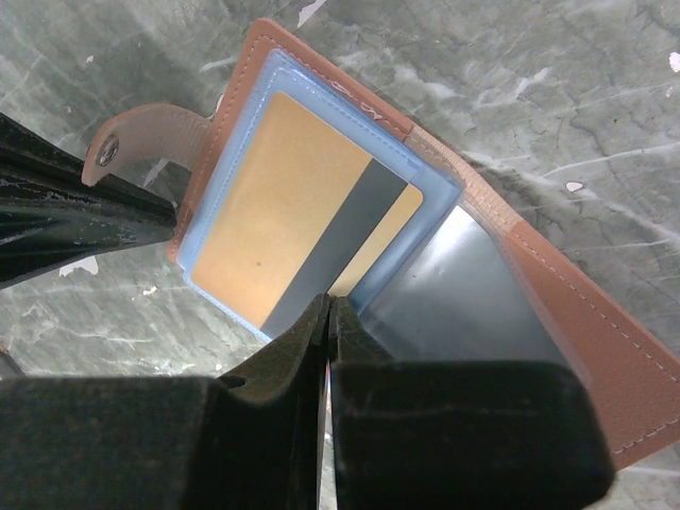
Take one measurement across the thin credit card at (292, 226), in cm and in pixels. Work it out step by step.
Physical size ≈ 5.3 cm
Opposite edges: (232, 183), (361, 276)
Apparent size = √((361 − 232)² + (276 − 183)²) = 159 px
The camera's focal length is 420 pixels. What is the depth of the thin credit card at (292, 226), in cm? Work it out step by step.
Distance from the camera = focal length × physical size / apparent size = 420 × 5.3 / 159 = 14.0 cm
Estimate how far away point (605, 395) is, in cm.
12.7
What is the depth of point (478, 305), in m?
0.129
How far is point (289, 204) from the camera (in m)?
0.136
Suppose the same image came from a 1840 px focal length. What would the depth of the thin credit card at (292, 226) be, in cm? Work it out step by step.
Distance from the camera = focal length × physical size / apparent size = 1840 × 5.3 / 159 = 61.3 cm
